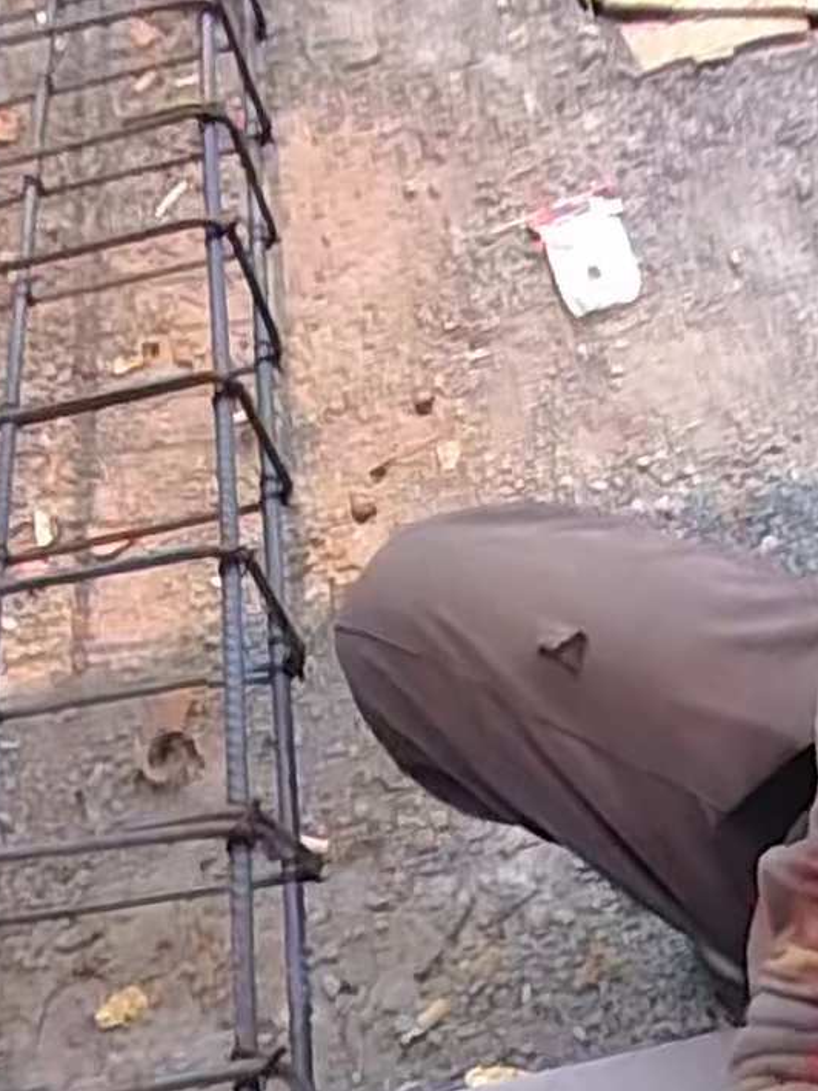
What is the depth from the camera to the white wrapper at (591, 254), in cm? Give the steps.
Edge pixels: (570, 197), (605, 312)
Real span across the view ≈ 10.9 cm
Span in the image = √((605 − 570)² + (312 − 197)²) = 120 px
Focal length ≈ 1170 px
Depth = focal length × real span / span in the image = 1170 × 10.9 / 120 = 106.3 cm
